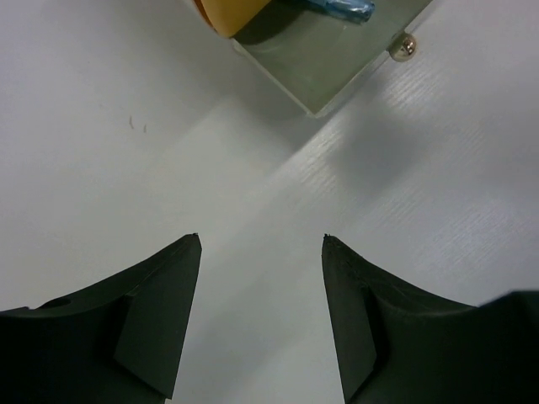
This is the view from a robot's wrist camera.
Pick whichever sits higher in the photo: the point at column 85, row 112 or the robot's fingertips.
In the photo, the point at column 85, row 112 appears higher than the robot's fingertips.
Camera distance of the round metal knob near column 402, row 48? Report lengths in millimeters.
Somewhere near 276 mm.
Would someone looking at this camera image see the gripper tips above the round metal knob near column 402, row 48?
No.
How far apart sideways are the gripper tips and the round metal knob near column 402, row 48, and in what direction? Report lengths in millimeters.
Around 118 mm to the right.
